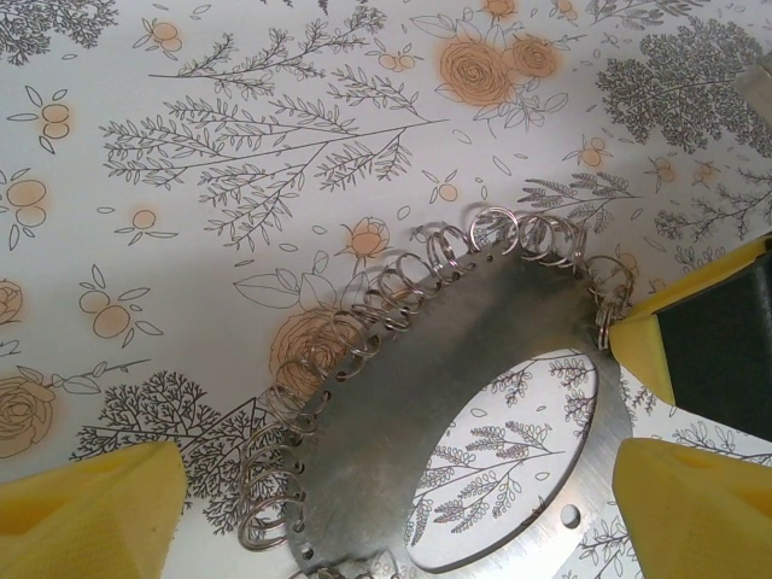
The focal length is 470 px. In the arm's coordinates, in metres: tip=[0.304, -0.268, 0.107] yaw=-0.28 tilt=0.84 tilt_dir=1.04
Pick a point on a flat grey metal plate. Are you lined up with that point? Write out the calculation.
Flat grey metal plate: pixel (410, 363)
Spot straight below the gripper: (335, 462)
Gap right in the picture ≈ 0.030 m
Gap up in the picture ≈ 0.038 m
Picture right, in the arm's axes = (cos(yaw), sin(yaw)) = (cos(-0.28), sin(-0.28)) = (0.961, -0.276)
Picture up, in the arm's axes = (-sin(yaw), cos(yaw)) = (0.276, 0.961)
Move = gap right × picture right + gap up × picture up = 0.030 × (0.961, -0.276) + 0.038 × (0.276, 0.961) = (0.039, 0.028) m
New position = tip + move = (0.304, -0.268) + (0.039, 0.028) = (0.343, -0.240) m
Length of the move = √(0.039² + 0.028²) = 0.048 m
Lined up (within 0.02 m)? 0.048 ≥ 0.02, so no
